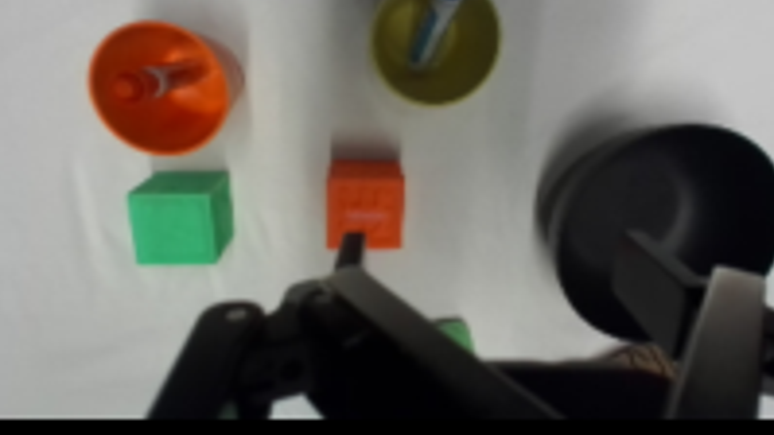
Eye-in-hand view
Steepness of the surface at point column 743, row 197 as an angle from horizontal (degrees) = 59
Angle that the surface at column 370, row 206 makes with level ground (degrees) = 2
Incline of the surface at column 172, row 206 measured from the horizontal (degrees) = 3
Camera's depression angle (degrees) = 69
